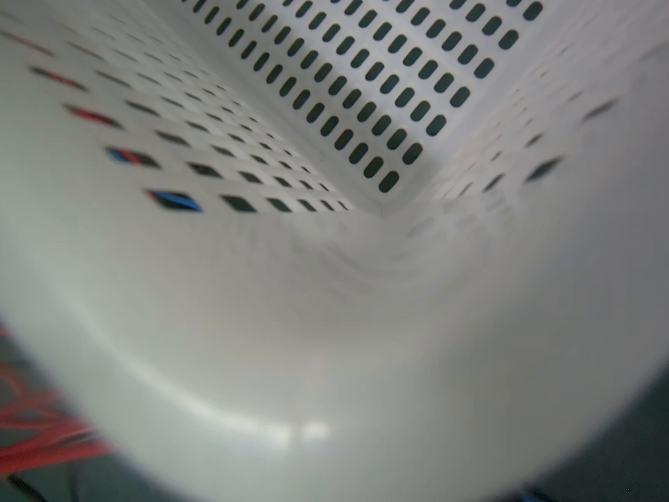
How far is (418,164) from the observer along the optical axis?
4.78 inches

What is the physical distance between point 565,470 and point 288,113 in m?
0.190

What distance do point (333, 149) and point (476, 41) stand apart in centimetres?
7.9

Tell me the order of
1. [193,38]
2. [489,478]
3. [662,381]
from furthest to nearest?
1. [193,38]
2. [662,381]
3. [489,478]

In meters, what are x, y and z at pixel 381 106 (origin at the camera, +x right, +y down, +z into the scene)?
(0.022, -0.063, 0.127)

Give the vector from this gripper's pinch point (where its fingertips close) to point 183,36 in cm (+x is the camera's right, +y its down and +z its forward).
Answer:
(-8.9, -15.2, 6.0)

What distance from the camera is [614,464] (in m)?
0.101

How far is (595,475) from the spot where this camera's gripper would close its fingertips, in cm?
10.1

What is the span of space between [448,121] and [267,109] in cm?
8.6

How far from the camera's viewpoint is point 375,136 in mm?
127

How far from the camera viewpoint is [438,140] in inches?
4.71

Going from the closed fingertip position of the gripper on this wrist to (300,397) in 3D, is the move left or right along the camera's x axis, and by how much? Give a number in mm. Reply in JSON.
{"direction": "left", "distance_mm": 16}

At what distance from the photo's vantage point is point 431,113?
0.121 meters

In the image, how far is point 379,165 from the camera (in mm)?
126

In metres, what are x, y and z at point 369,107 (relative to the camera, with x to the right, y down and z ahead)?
(0.017, -0.063, 0.129)

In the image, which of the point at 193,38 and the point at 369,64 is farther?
the point at 193,38

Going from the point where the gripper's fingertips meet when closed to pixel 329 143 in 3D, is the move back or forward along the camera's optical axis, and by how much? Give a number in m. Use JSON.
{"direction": "forward", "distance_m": 0.038}

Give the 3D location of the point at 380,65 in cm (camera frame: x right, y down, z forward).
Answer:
(2.2, -8.2, 12.9)

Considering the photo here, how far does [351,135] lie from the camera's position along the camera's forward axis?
0.130 meters

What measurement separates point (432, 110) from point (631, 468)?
16.2 cm

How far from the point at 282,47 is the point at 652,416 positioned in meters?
0.224

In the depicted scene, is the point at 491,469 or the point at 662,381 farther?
the point at 662,381

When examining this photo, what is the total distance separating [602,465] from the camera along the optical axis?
0.102 meters

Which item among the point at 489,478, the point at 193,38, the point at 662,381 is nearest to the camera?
the point at 489,478

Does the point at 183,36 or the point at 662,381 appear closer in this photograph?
the point at 662,381

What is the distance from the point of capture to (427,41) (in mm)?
124

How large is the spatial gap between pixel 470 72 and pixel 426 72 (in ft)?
0.065
